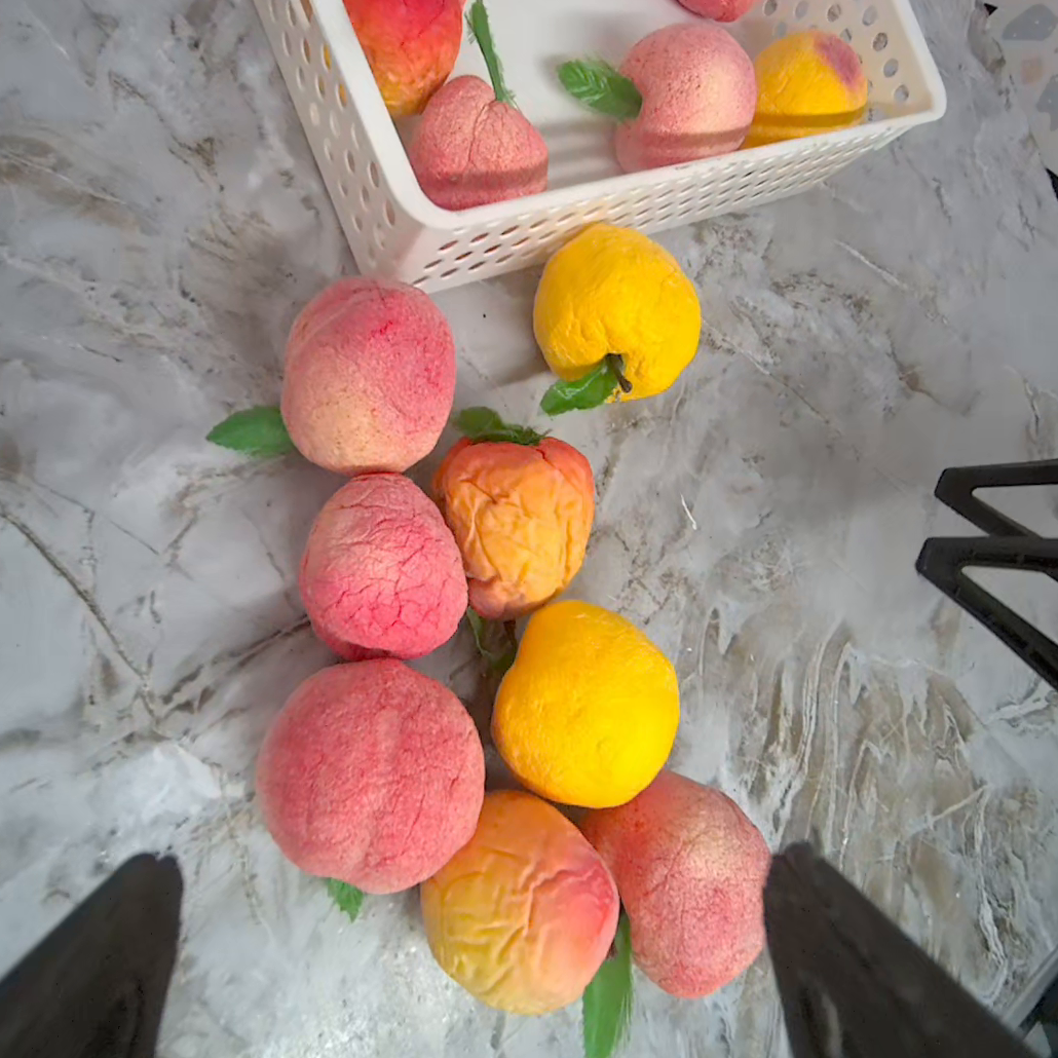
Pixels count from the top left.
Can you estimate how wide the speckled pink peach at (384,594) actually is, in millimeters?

53 millimeters

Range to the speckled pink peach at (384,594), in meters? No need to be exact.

0.22 meters

